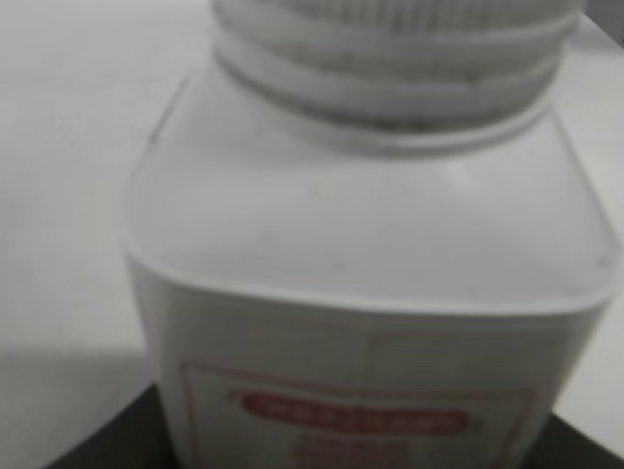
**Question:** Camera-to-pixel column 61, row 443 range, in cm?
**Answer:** In camera coordinates, pixel column 61, row 443 has a depth of 13.5 cm.

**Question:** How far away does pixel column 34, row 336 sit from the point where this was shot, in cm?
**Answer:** Along the camera's viewing axis, pixel column 34, row 336 is 15.6 cm out.

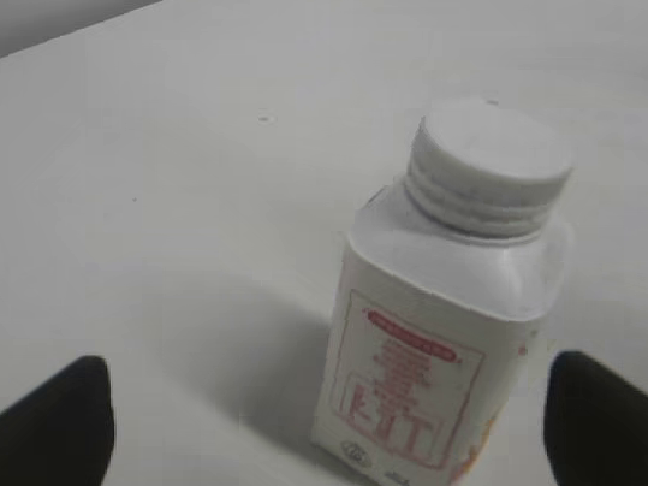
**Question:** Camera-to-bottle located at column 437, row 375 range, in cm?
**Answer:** In camera coordinates, the bottle located at column 437, row 375 has a depth of 17.4 cm.

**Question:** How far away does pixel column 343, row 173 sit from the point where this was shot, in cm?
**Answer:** Along the camera's viewing axis, pixel column 343, row 173 is 33.9 cm out.

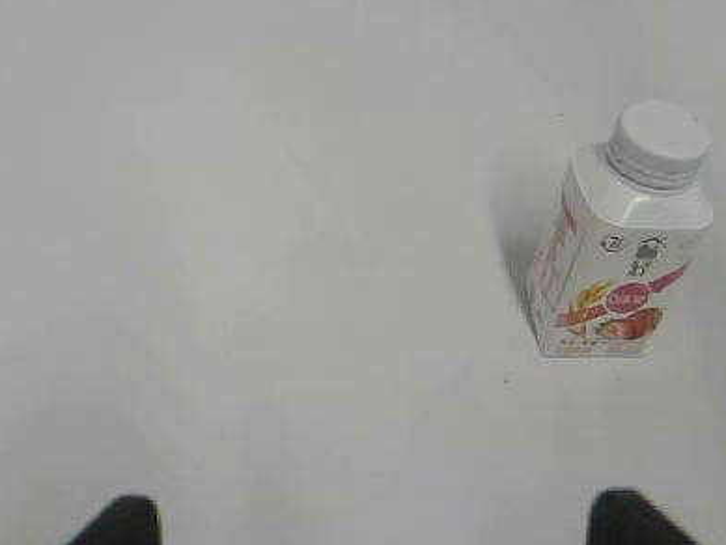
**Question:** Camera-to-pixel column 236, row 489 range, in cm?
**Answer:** In camera coordinates, pixel column 236, row 489 has a depth of 35.8 cm.

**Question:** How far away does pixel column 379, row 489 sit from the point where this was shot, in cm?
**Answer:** Along the camera's viewing axis, pixel column 379, row 489 is 36.2 cm out.

